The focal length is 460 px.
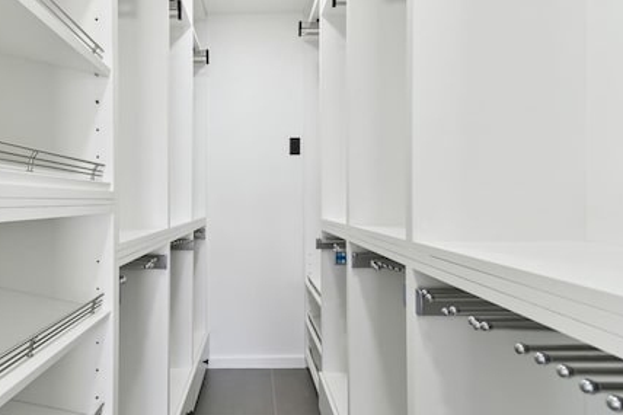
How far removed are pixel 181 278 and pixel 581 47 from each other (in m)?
2.06

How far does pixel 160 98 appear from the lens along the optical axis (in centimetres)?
172

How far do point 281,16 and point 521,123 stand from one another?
99.1 inches

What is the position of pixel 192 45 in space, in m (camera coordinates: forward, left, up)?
(2.51, 0.65, 0.88)

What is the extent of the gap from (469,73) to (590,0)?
30cm

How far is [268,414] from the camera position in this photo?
8.02 ft

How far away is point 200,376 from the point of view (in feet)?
8.54

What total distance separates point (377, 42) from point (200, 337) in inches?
80.6

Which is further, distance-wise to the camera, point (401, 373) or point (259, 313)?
point (259, 313)

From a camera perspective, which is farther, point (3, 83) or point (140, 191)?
point (140, 191)

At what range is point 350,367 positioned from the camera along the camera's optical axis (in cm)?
172

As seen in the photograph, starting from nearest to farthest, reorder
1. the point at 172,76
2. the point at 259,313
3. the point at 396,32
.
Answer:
the point at 396,32, the point at 172,76, the point at 259,313

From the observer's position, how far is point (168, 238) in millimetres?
1685

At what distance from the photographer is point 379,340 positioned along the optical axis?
175 centimetres

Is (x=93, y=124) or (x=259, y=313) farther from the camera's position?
(x=259, y=313)

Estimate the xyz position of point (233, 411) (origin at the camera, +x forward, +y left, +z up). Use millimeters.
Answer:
(2463, 424, -1099)

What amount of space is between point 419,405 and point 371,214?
0.85m

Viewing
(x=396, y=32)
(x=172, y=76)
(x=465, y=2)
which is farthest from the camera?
(x=172, y=76)

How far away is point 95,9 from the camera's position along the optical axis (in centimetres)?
107

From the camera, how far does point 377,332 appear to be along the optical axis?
1751 millimetres

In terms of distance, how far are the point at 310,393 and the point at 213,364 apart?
0.76m

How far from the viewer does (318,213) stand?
3.12m

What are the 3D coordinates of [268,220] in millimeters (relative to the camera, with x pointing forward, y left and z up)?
(3164, 300, -91)
